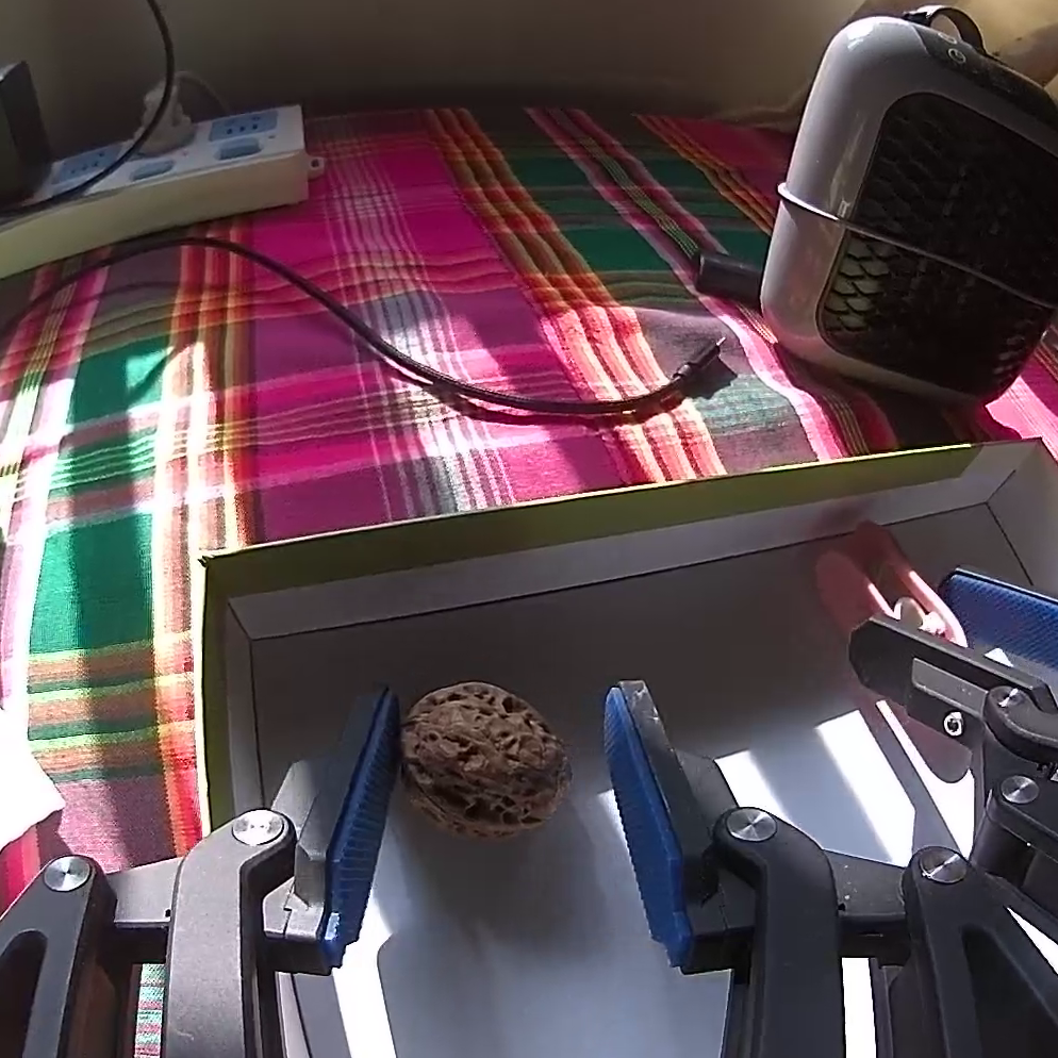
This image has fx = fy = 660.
- What width must the gripper clear to close on the rough brown walnut seen at [485, 767]? In centimeters, please. Number only.
= 2.9
- Compute the depth of the rough brown walnut seen at [485, 767] in camera coordinates. In centimeters, please. Number only.
= 10.3
- What is the direct line distance between the power strip seen at [243, 162] and the rough brown walnut seen at [485, 767]? In centimeters, please. Number only.
= 25.8
- what is distance of the power strip seen at [243, 162] to the camera
In centimeters, please. Number only.
= 23.2
